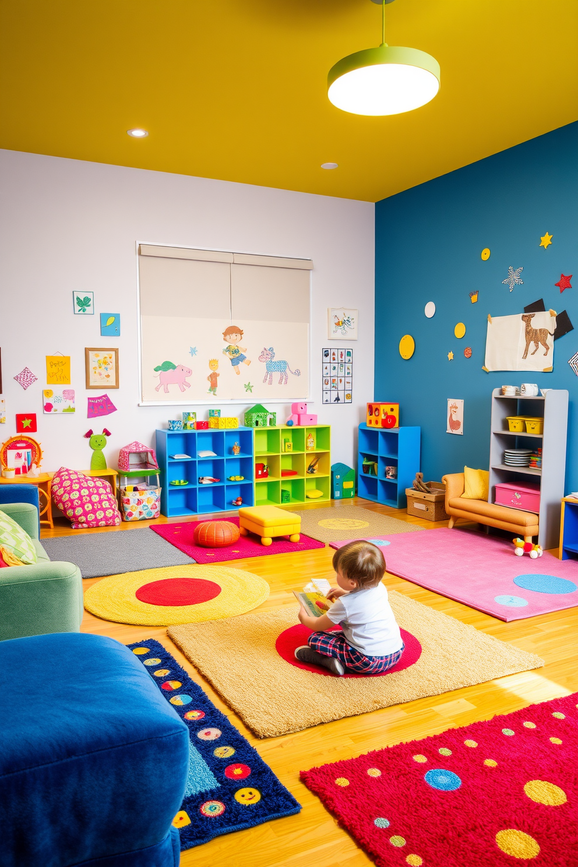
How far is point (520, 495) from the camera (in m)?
4.758
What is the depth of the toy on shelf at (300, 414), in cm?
636.3
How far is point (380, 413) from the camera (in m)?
6.395
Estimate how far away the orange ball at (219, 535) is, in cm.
453.5
